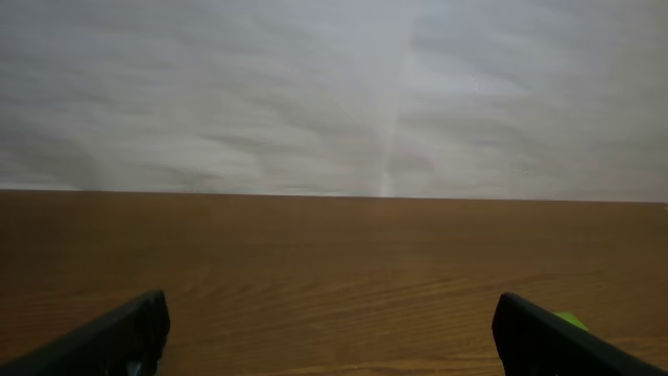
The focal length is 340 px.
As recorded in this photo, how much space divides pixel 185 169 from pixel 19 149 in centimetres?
26.2

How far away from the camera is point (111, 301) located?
14.58 inches

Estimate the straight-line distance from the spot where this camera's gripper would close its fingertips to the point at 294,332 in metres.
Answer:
0.29

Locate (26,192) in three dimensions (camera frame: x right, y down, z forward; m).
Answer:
(-0.516, 0.007, 0.576)

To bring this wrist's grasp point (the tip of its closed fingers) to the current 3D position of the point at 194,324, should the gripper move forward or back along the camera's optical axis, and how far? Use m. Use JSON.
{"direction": "forward", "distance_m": 0.256}

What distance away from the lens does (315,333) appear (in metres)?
0.36

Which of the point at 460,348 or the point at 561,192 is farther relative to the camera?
the point at 561,192

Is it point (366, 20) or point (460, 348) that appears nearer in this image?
point (460, 348)

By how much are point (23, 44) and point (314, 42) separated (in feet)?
1.43

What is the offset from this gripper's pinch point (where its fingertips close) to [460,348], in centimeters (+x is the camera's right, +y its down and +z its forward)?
(14.3, 13.5, 26.3)

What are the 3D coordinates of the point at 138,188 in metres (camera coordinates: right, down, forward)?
(-0.347, 0.000, 0.620)

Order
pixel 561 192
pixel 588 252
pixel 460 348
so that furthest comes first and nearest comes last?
pixel 561 192 → pixel 588 252 → pixel 460 348

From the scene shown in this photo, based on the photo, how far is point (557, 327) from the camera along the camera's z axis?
0.07 metres

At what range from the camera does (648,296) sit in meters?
0.48

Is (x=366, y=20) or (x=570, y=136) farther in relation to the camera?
(x=570, y=136)

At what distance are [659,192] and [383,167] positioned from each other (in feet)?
2.50

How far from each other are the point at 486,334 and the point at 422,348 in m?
0.09

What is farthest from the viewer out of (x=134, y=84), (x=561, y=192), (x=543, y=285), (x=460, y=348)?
(x=561, y=192)

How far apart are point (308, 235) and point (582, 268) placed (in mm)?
442

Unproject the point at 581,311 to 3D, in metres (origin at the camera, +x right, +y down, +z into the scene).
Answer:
(0.331, 0.160, 0.435)

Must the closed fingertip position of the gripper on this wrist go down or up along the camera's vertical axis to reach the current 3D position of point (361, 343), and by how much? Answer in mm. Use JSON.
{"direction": "down", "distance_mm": 125}

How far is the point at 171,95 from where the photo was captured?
564 mm

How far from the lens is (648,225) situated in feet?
2.40

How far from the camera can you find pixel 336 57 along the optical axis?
1.916ft

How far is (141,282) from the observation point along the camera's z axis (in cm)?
40.4

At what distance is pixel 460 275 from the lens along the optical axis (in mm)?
485

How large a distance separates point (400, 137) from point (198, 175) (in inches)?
15.47
